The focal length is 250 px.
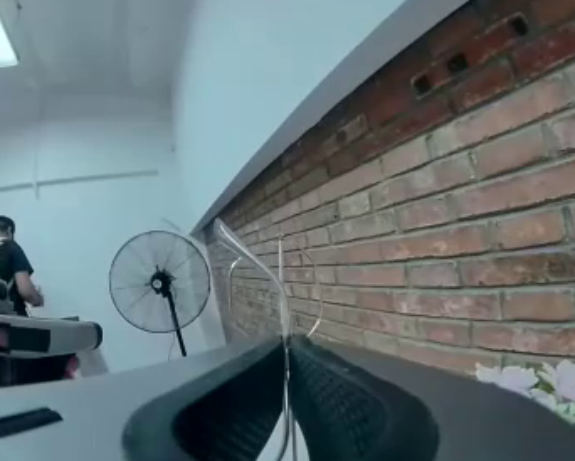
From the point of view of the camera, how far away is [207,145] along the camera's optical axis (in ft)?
4.048

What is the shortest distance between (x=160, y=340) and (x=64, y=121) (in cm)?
237.1

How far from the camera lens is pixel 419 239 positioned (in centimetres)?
46.4

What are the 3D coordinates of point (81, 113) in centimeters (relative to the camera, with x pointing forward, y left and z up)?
(203.0, 212.4, 115.3)

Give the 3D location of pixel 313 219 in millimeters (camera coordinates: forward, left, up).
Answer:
(774, -80, 33)

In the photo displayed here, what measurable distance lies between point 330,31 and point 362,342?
2.393 feet

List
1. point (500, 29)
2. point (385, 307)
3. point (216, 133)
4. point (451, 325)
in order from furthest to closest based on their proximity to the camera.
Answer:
point (216, 133) > point (385, 307) > point (451, 325) > point (500, 29)

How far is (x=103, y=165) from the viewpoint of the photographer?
83.38 inches

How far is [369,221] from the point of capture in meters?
0.576

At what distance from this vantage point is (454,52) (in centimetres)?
32.1

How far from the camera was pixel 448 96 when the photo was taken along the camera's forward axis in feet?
1.168

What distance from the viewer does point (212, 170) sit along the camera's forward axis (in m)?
1.204

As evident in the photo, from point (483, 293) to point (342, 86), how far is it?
465mm

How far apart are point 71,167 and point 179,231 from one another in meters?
1.255

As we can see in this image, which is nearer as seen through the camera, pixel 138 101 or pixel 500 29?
pixel 500 29

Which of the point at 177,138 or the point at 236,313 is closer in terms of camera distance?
the point at 236,313

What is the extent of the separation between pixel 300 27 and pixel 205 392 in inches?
23.97

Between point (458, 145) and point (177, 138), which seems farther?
point (177, 138)

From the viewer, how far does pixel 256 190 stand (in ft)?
3.710

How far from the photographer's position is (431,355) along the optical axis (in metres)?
0.466

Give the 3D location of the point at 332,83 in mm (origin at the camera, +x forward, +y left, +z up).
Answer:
(439, -86, 283)

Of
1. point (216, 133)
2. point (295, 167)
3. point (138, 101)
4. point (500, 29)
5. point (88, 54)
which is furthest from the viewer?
point (138, 101)

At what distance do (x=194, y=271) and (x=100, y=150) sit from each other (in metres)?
1.577
